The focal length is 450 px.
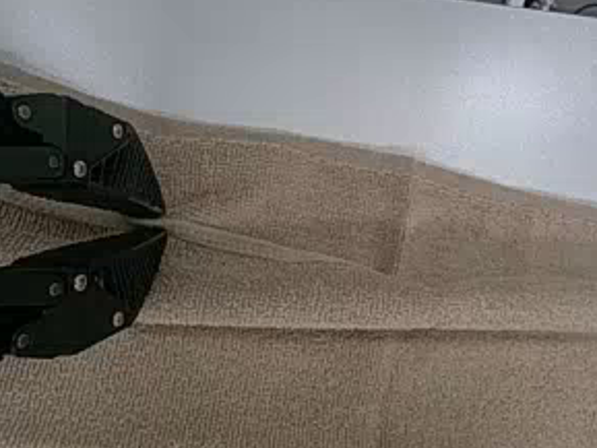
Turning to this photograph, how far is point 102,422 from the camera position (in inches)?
7.83

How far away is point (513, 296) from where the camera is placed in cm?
22.5

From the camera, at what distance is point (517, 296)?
0.225 meters

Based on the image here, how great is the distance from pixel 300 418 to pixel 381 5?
20.8cm

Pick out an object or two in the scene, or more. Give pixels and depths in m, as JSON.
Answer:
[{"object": "towel", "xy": [503, 380], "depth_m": 0.230}]

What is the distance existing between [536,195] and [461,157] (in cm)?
4.9

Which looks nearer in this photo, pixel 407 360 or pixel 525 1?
pixel 407 360

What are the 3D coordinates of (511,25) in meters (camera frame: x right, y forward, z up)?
(0.117, 0.241, 0.109)

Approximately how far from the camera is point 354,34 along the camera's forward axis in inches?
8.76

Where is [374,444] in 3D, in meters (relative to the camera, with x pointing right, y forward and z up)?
(0.037, 0.218, -0.108)

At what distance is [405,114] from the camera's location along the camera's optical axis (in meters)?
0.228

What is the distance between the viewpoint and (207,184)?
209 millimetres

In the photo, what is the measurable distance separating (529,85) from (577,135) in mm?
40

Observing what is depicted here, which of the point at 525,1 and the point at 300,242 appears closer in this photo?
the point at 300,242

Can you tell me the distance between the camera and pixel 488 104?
0.238 metres

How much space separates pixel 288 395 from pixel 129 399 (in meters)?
0.072

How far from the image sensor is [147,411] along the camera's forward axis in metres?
0.203
